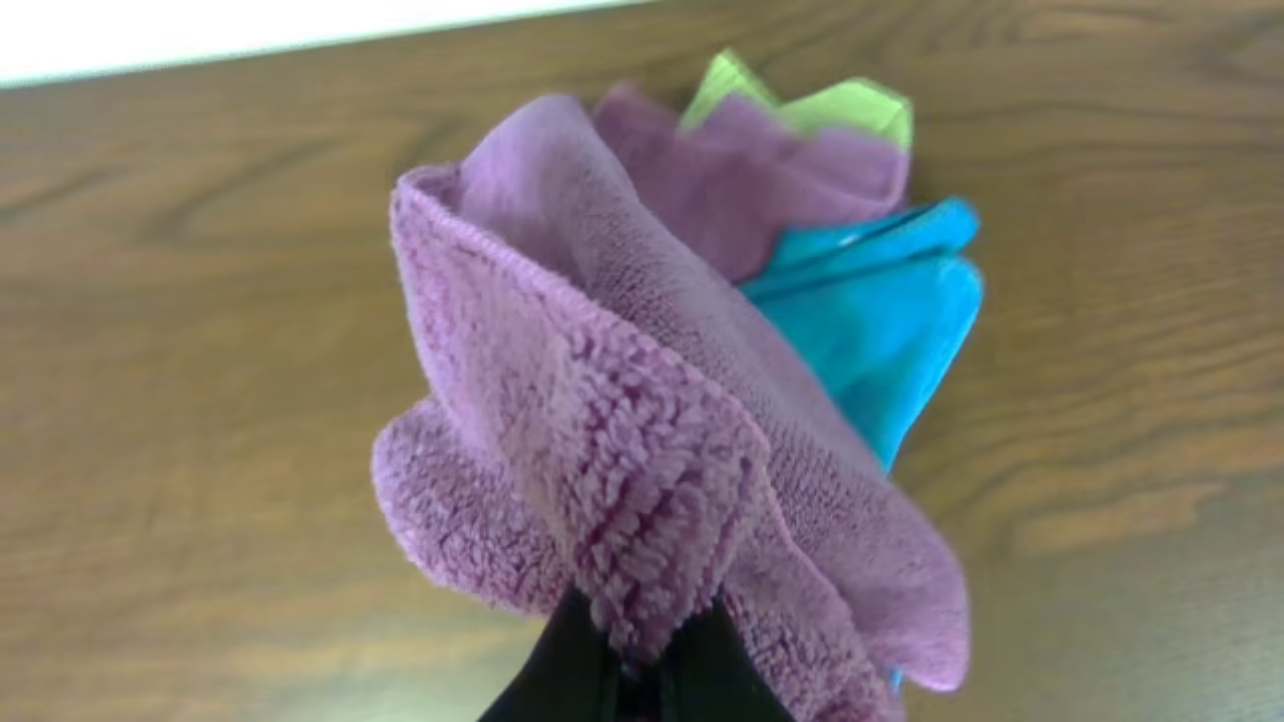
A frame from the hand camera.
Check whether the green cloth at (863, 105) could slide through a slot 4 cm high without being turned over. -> yes
